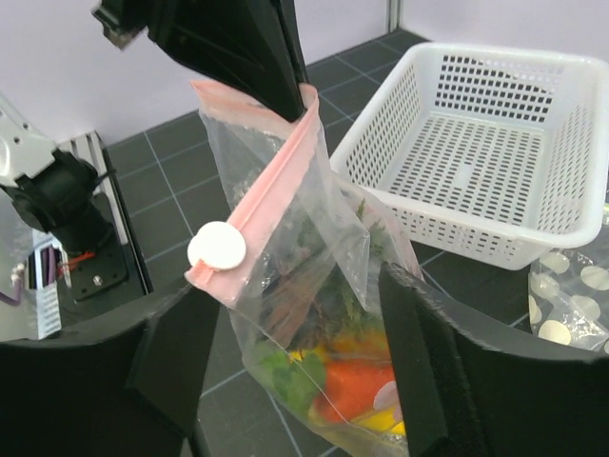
[request] In terms of depth, which comes first from the camera: point (104, 337) or point (44, 39)?
[reply] point (104, 337)
[request] Report the depth difference of point (330, 120) with respect to point (140, 315). Report lengths in meters. Number only.
[reply] 0.57
[request] camera distance: point (258, 404) less than point (55, 251)?
[reply] yes
[request] What's the depth of point (65, 294) in this frame (meters)? Number only.
[reply] 0.48
